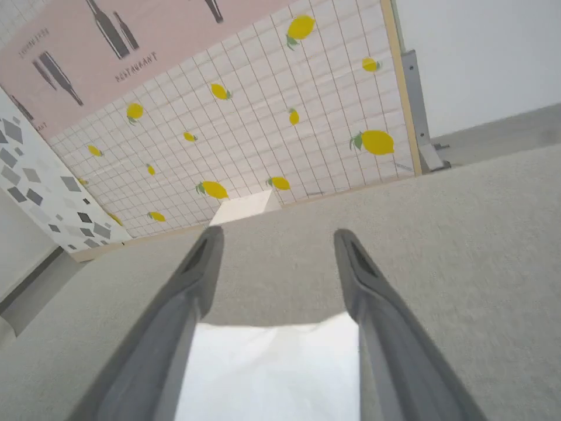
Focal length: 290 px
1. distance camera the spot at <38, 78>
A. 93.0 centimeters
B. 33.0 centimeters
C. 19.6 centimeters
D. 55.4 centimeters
A
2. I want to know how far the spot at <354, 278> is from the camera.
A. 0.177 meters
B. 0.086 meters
B
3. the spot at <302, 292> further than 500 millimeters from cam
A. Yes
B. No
B
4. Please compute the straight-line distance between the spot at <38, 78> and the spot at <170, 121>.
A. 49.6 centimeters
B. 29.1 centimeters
A
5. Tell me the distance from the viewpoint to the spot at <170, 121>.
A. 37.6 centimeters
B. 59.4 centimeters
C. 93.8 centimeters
C
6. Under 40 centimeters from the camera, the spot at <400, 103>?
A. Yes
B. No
B
